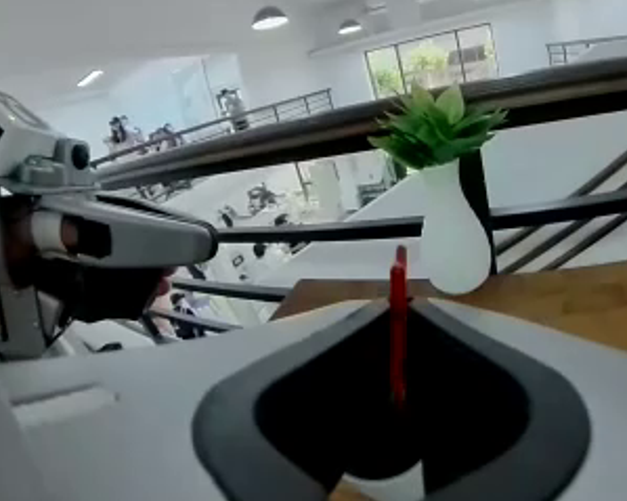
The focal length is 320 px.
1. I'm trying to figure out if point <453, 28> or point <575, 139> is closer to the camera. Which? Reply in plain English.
Point <453, 28> and point <575, 139> differ in depth, and the closer of them is point <575, 139>.
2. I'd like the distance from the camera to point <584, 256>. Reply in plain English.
The z-distance from the camera to point <584, 256> is 1.58 m.
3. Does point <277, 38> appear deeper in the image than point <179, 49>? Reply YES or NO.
YES.
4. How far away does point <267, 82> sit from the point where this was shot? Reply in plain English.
Measured from the camera, point <267, 82> is 6.51 m away.
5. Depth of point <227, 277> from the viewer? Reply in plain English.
From where the picture was taken, point <227, 277> is about 6.53 m away.
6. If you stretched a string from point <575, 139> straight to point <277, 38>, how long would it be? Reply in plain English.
The actual distance between point <575, 139> and point <277, 38> is close to 7.00 m.
